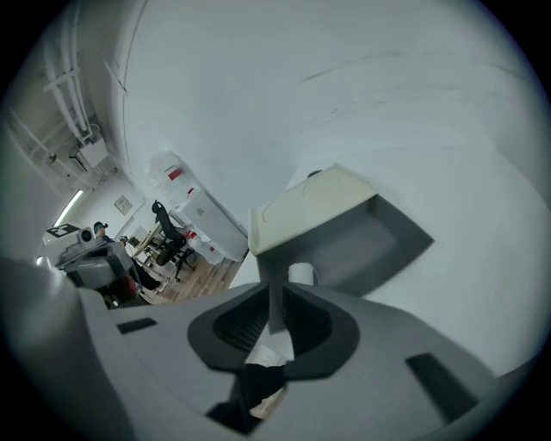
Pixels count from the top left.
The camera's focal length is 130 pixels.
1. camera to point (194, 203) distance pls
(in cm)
As far as I can tell, point (194, 203) is 100.7 cm from the camera.
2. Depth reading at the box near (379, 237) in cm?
The estimated depth of the box near (379, 237) from the camera is 18.8 cm.
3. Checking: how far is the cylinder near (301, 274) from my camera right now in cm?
The z-distance from the camera to the cylinder near (301, 274) is 18.5 cm.
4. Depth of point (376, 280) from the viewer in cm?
From the lens, point (376, 280) is about 15.2 cm away.
